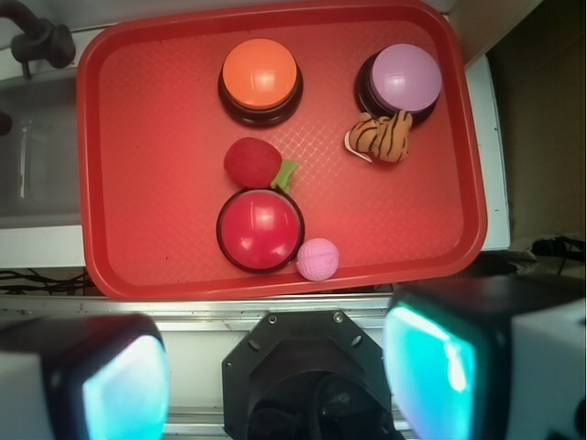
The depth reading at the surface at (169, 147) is 313 mm.
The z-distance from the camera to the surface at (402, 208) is 312 mm.
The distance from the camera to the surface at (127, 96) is 316 mm.
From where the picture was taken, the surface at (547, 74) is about 262 mm away.
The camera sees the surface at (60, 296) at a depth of 303 mm.
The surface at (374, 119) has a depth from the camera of 288 mm.
